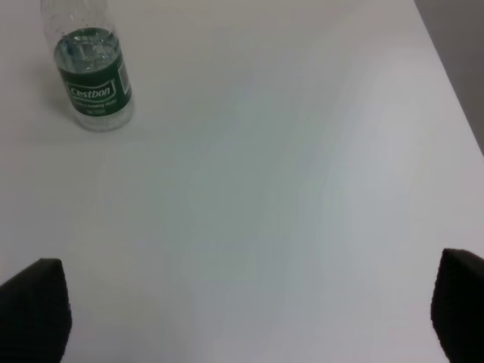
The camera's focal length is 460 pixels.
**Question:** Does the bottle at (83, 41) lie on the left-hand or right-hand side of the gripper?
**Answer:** left

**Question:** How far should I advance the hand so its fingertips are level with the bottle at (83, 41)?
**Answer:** 11.1 in

